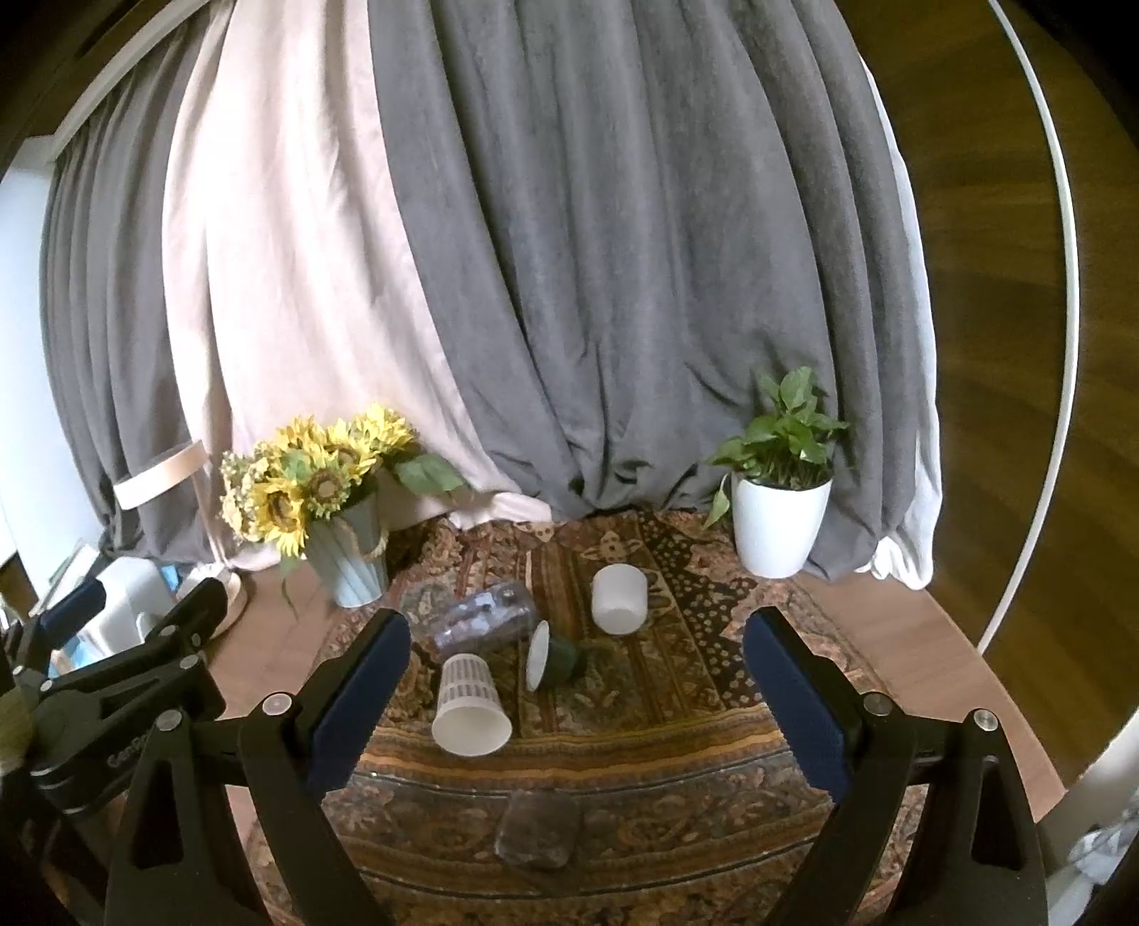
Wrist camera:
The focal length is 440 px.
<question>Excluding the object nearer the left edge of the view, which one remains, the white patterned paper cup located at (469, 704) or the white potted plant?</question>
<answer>The white potted plant</answer>
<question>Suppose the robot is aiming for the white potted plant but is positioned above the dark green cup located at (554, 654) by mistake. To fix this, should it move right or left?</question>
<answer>Right</answer>
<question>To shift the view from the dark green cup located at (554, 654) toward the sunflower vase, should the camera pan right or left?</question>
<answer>Left</answer>
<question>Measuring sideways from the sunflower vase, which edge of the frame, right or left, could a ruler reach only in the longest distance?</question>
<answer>Right</answer>
